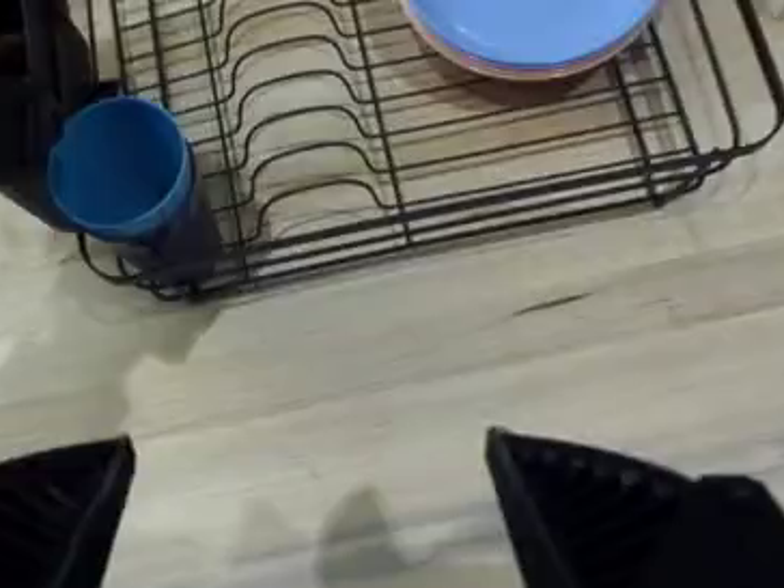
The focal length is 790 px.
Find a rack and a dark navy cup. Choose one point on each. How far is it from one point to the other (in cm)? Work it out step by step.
Rack: at (378, 154), depth: about 54.8 cm
Dark navy cup: at (123, 171), depth: about 46.5 cm
Difference across the image: about 16.2 cm
Depth difference = 54.8 - 46.5 = 8.3 cm
Distance = sqrt(difference across the image^2 + depth difference^2) = sqrt(16.2^2 + 8.3^2) = 18.2 cm
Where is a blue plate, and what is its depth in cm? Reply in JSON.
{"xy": [520, 33], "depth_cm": 51.8}
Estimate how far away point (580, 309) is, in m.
0.508
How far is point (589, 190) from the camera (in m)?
0.523
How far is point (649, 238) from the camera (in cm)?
51.3
